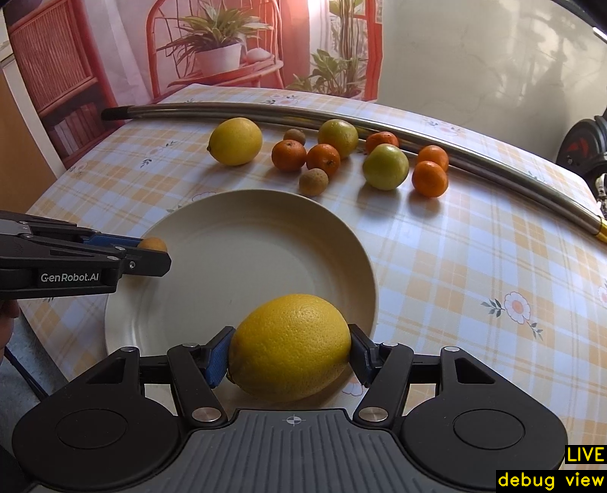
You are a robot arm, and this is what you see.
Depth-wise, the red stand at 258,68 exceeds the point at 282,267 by twenty inches.
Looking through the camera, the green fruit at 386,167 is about ten inches away.
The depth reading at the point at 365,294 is seven inches.
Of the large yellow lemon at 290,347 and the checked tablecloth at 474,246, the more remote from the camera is the checked tablecloth.
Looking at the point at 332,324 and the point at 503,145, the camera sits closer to the point at 332,324.
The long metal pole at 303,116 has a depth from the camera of thirteen inches.
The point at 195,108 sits sixteen inches from the camera.
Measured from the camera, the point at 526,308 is seven inches away.
